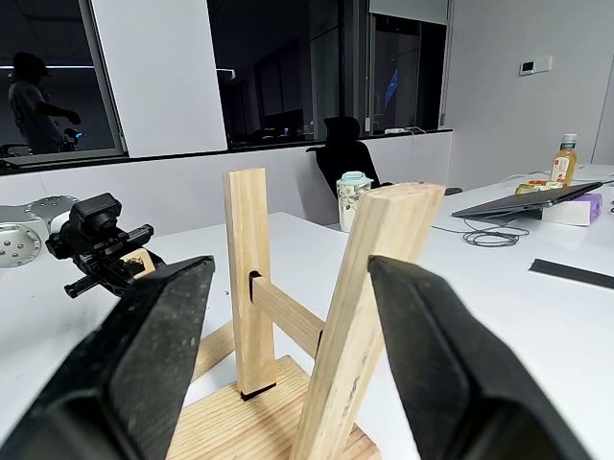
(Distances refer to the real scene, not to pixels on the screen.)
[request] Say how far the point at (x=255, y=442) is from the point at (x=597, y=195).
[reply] approx. 0.983 m
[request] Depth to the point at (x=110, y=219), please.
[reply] approx. 0.279 m
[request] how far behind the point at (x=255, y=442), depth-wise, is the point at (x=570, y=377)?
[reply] approx. 0.059 m
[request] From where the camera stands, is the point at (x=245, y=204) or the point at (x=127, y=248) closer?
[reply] the point at (x=245, y=204)
